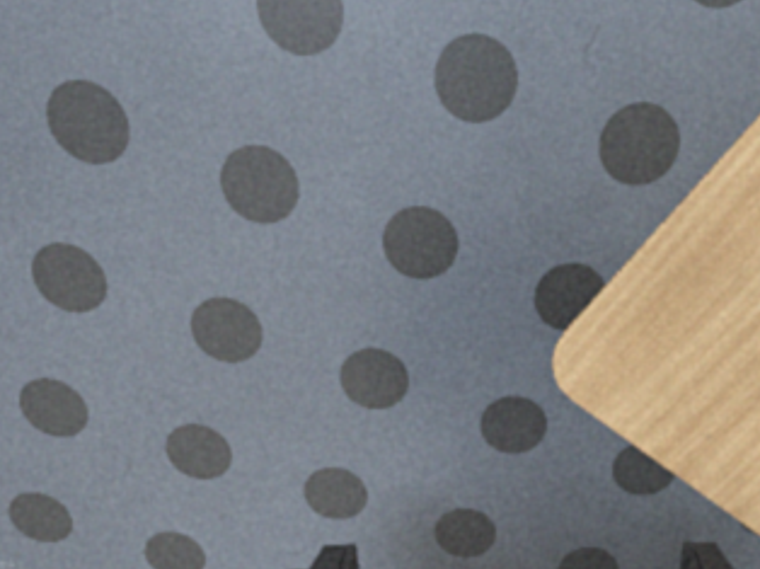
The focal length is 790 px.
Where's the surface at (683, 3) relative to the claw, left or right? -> That's right.
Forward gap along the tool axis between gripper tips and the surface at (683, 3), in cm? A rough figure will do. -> About 4 centimetres along the axis.
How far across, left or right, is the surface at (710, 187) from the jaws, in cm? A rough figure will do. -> 4 centimetres to the right, more or less.
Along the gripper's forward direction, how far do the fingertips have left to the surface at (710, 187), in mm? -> About 34 millimetres.
